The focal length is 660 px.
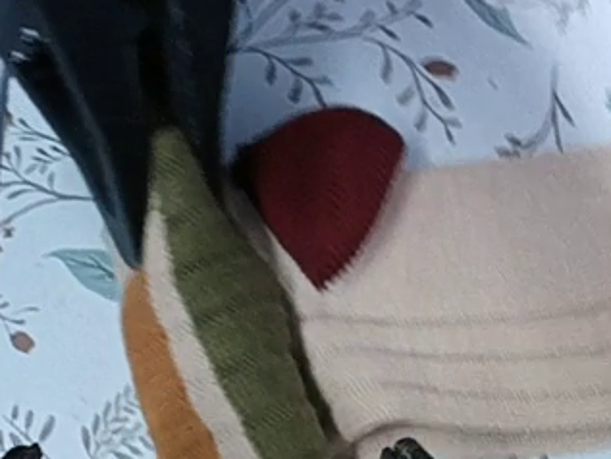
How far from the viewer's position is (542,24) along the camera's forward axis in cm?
21.4

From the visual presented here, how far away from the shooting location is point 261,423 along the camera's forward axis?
0.430ft

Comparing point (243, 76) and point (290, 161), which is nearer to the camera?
point (290, 161)

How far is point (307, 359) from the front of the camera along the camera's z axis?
0.526 ft

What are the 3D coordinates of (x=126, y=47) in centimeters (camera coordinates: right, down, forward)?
(-3.8, -3.9, 13.4)

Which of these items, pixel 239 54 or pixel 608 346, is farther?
pixel 239 54

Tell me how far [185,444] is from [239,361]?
0.068 ft

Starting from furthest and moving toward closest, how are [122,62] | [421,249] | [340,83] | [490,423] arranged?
[340,83], [421,249], [490,423], [122,62]

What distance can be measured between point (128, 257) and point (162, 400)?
39 millimetres

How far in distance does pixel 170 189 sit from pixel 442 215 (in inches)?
3.03

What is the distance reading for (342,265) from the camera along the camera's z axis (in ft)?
0.553

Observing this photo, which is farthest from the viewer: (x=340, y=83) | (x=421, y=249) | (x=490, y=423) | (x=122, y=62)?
(x=340, y=83)

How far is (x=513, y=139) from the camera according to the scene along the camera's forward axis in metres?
0.195

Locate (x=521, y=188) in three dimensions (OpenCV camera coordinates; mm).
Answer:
(62, -11, 183)

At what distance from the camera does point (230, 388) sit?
0.434 ft

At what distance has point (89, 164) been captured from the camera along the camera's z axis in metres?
0.162

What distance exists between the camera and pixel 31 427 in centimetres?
16.9

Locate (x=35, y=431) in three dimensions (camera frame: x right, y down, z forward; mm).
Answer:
(-73, 58, 168)

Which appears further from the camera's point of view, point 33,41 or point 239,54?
point 239,54

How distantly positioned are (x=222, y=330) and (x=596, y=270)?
100 mm

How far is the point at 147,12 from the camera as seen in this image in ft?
0.473

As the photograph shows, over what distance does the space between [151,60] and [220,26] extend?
19 mm
